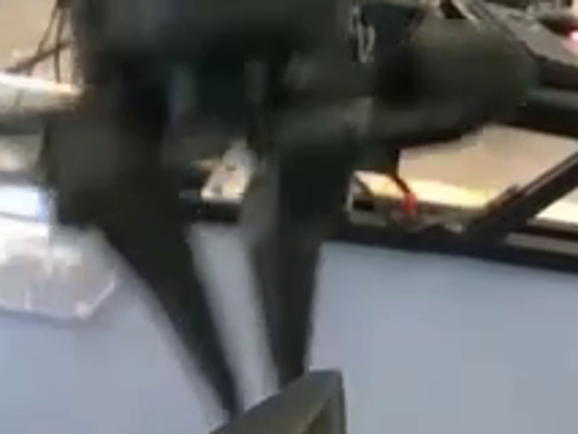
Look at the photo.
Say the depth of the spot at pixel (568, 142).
~105.2 cm
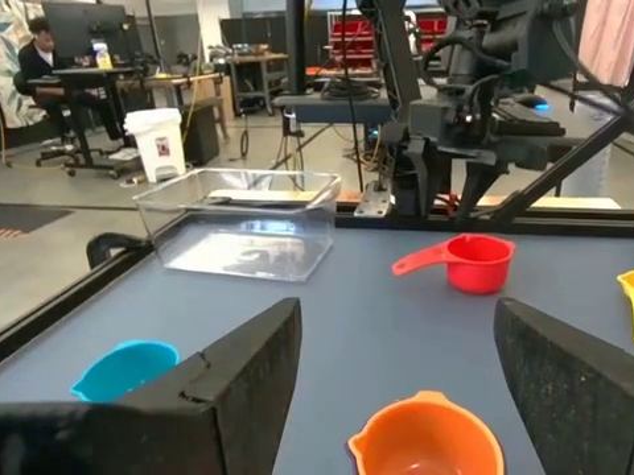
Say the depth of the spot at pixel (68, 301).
~51.2 cm
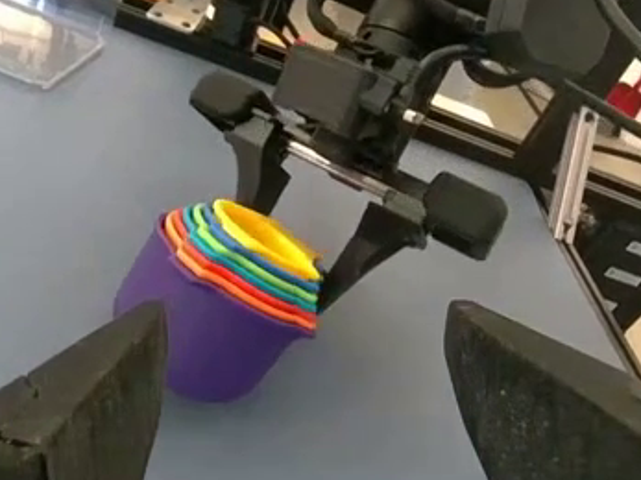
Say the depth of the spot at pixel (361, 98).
~26.9 cm
